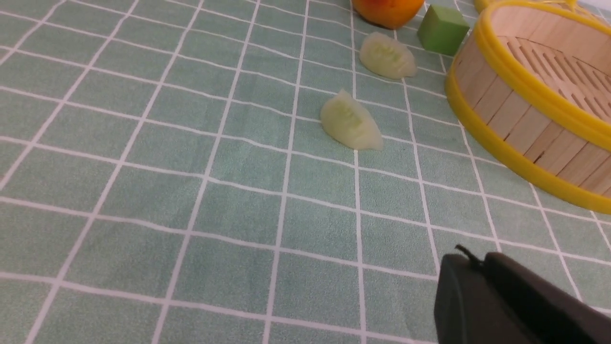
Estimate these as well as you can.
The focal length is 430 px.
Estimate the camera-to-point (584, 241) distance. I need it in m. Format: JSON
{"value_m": 0.308}
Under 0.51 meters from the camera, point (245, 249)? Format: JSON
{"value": true}
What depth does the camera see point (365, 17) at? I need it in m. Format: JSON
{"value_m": 0.450}
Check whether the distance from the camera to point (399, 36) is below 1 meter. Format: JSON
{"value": true}
